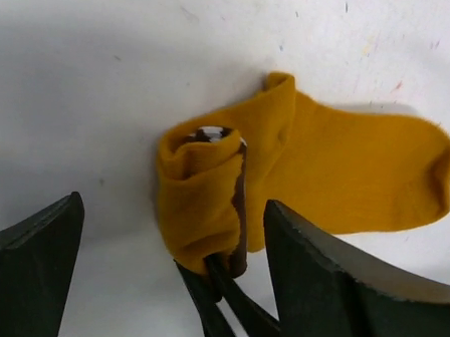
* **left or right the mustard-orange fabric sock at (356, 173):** Right
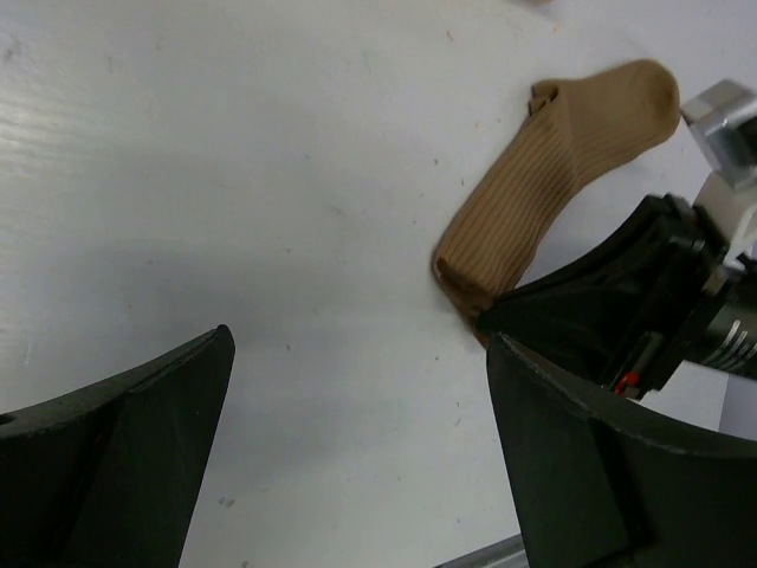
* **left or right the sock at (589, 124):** Right
